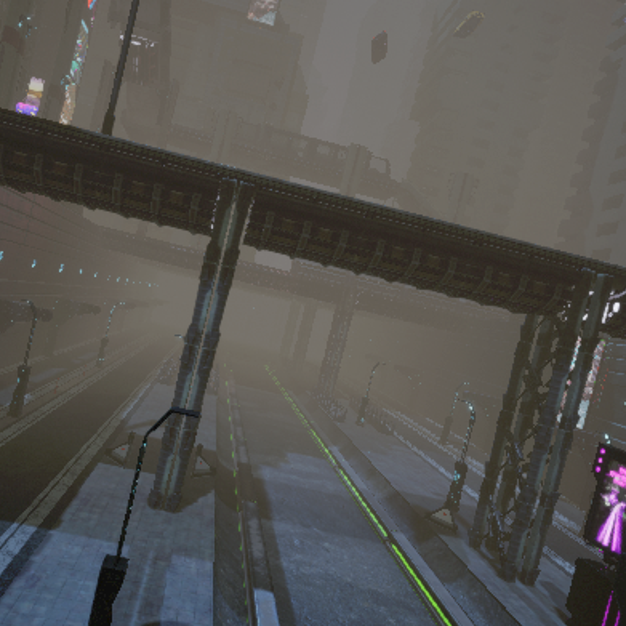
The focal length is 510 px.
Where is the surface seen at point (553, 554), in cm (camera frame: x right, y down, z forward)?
(1075, 1106, 2478)

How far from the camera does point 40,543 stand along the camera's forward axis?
13.5 metres

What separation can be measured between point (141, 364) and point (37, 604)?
123 feet

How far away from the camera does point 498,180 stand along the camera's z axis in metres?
84.3

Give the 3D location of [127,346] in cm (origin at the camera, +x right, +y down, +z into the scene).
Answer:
(-2152, 387, 5655)

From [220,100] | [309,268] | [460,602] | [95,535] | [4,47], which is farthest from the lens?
[220,100]

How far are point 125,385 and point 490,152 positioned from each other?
228 ft

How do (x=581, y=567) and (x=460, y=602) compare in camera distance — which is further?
(x=460, y=602)

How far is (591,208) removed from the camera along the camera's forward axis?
215 ft

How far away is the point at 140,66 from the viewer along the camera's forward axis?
51.5 metres

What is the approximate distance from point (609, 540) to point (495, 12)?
284ft

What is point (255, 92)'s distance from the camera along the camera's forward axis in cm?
7575

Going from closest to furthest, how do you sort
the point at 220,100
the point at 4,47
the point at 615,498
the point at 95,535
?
the point at 95,535 < the point at 615,498 < the point at 4,47 < the point at 220,100

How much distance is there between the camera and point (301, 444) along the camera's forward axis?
122 feet

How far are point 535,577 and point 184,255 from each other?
134 feet

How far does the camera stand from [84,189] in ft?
55.0

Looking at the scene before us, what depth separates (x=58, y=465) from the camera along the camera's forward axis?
19039mm

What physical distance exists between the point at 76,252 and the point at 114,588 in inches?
1516

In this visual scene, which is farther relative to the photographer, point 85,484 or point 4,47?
point 4,47

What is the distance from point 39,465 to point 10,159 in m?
11.3

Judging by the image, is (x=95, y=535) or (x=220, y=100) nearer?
(x=95, y=535)

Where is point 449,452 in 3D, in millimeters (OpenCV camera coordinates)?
(10707, 11323, 43069)

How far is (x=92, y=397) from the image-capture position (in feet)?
99.6
